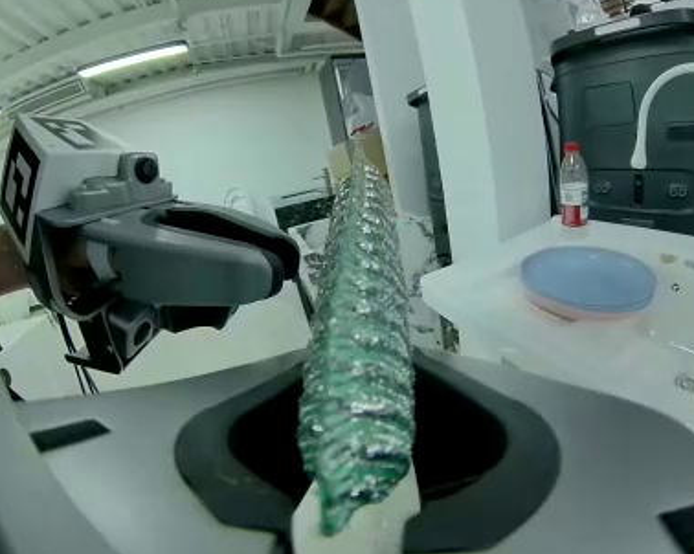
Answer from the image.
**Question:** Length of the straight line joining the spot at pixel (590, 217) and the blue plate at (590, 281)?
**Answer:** 20 in.

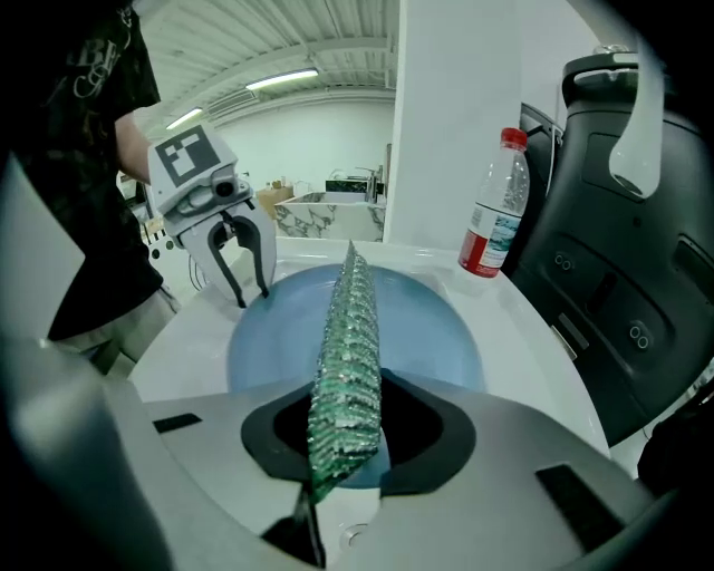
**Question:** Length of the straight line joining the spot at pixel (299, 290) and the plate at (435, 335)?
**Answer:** 7 in.

